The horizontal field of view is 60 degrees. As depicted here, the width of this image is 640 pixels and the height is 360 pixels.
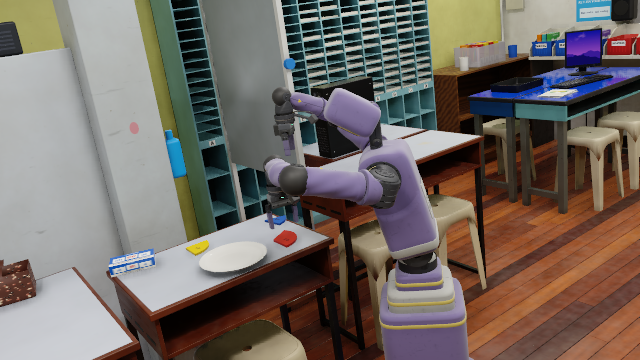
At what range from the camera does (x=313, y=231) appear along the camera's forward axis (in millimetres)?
1784

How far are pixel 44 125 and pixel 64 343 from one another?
2.539 ft

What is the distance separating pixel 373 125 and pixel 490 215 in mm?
2302

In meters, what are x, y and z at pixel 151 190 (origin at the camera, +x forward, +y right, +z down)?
(1.911, -0.575, 0.036)

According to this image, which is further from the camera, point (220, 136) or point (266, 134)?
point (220, 136)

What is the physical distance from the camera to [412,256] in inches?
64.69

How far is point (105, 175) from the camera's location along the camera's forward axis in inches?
74.81

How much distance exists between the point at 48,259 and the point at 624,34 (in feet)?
14.03

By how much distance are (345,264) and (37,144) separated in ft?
4.39

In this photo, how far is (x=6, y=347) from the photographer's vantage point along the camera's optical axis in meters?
1.34

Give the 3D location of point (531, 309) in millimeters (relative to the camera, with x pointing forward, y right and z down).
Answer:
(2537, 958, 587)

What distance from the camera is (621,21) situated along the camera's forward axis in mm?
4366

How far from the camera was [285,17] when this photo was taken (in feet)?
12.06

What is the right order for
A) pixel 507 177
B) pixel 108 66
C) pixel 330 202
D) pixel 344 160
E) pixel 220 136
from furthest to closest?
pixel 507 177, pixel 220 136, pixel 344 160, pixel 330 202, pixel 108 66

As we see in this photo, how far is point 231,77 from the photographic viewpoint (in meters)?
3.04

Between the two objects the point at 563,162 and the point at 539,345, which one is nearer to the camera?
the point at 539,345

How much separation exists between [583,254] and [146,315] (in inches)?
94.30

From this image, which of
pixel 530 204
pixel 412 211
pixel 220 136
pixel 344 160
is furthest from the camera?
pixel 530 204

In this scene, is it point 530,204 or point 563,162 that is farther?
point 530,204

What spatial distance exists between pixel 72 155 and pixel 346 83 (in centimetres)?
124.8

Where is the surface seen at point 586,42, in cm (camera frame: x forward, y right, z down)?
(395.3, 188.2, -97.1)

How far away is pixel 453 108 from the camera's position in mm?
4383

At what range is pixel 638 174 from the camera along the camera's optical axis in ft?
12.18
